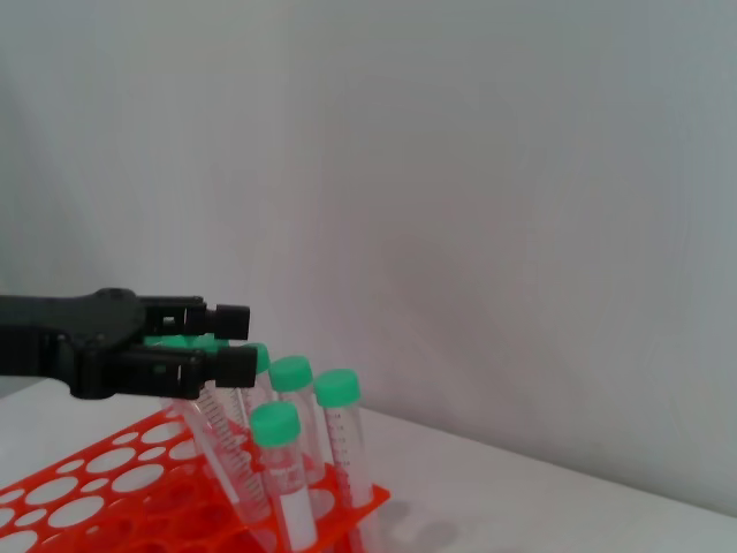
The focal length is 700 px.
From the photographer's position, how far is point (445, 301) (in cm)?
49.1

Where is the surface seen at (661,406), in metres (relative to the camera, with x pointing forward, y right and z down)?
(0.417, 0.169, 0.076)

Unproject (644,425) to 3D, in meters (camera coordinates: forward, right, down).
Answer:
(0.430, 0.164, 0.090)

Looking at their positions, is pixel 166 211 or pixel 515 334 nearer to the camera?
pixel 515 334

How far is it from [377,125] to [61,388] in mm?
487

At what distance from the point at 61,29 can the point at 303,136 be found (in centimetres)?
30.5

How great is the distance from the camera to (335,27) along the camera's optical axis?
1.507 feet

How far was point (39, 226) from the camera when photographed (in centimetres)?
83.1

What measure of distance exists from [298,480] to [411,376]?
21.0 cm

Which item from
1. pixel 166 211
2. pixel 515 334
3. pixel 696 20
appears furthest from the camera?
pixel 166 211

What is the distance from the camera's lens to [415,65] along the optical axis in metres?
0.43

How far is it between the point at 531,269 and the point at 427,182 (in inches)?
3.49

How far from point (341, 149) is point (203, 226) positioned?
196mm

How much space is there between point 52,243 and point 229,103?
39.9 cm

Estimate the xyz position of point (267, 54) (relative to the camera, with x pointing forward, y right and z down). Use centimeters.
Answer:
(50.6, -7.8, -16.1)

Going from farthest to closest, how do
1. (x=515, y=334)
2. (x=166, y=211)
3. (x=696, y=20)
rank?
(x=166, y=211) → (x=515, y=334) → (x=696, y=20)

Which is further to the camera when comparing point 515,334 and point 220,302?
point 220,302

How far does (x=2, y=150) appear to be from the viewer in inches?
32.14

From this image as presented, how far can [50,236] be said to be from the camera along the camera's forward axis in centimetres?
82.7

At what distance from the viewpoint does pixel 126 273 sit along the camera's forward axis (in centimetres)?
75.4

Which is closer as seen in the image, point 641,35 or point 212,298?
point 641,35

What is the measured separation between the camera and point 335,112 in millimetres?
487

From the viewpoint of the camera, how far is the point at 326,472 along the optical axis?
0.42 meters
